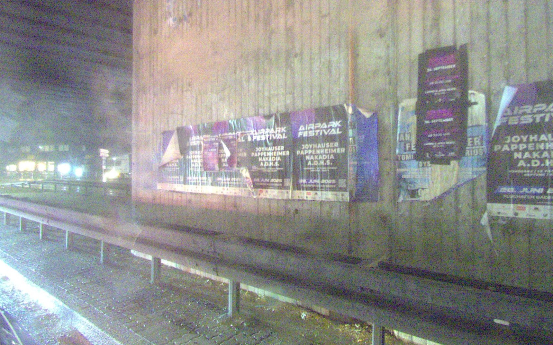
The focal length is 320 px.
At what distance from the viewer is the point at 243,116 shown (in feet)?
11.4

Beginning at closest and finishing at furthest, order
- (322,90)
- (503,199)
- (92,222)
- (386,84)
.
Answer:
(503,199)
(386,84)
(322,90)
(92,222)

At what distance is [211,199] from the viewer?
384 centimetres

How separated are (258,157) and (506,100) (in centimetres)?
210

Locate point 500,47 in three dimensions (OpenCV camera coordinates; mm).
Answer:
(1475, -805, 2164)

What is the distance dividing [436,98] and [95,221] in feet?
28.1

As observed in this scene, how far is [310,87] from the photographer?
9.90 feet

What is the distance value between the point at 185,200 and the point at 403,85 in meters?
2.88

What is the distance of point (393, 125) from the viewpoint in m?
2.64

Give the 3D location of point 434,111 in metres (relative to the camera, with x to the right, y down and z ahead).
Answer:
(1.15, -0.43, 2.39)

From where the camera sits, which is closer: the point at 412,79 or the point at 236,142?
the point at 412,79

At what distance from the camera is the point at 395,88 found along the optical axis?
102 inches

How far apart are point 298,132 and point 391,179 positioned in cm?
95

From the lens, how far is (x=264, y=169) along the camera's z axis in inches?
131

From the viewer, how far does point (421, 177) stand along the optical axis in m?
2.45

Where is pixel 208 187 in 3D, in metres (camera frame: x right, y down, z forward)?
(-0.83, 0.18, 3.86)

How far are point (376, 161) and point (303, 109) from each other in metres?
0.83

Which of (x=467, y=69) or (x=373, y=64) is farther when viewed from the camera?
(x=373, y=64)

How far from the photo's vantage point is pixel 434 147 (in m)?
2.39

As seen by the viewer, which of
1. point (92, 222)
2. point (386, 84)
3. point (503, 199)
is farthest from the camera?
point (92, 222)

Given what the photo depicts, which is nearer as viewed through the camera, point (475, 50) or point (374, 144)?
point (475, 50)

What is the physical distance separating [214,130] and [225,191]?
731mm

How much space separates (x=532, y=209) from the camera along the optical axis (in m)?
2.07
